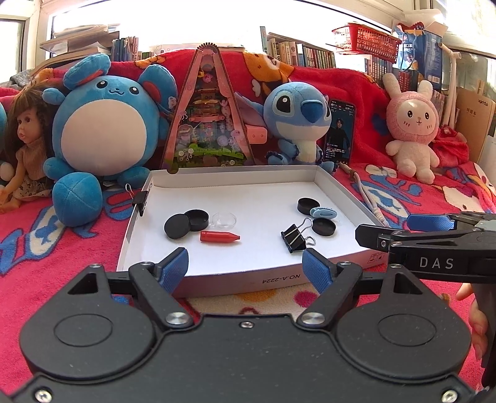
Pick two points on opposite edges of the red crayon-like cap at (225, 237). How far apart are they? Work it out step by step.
Physical span ~ 4.6 cm
Edge pixels: (200, 236), (240, 238)
Span in the image = sqrt((240 - 200)**2 + (238 - 236)**2) = 40 px
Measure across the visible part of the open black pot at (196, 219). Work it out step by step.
Physical span ~ 2.6 cm
Edge pixels: (189, 222), (208, 215)
Span in the image = sqrt((208 - 189)**2 + (222 - 215)**2) = 20 px
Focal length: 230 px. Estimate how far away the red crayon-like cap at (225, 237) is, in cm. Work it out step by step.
Depth = focal length * physical span / span in the image = 230 * 4.6 / 40 = 26.4 cm
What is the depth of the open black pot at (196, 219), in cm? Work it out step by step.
Depth = focal length * physical span / span in the image = 230 * 2.6 / 20 = 29.9 cm
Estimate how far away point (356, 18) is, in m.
0.570
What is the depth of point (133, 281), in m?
0.082
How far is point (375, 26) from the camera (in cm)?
58.3
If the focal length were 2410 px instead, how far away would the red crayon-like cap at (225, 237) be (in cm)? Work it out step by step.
Depth = focal length * physical span / span in the image = 2410 * 4.6 / 40 = 277.1 cm
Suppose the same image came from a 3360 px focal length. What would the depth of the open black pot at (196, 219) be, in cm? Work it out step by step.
Depth = focal length * physical span / span in the image = 3360 * 2.6 / 20 = 436.8 cm
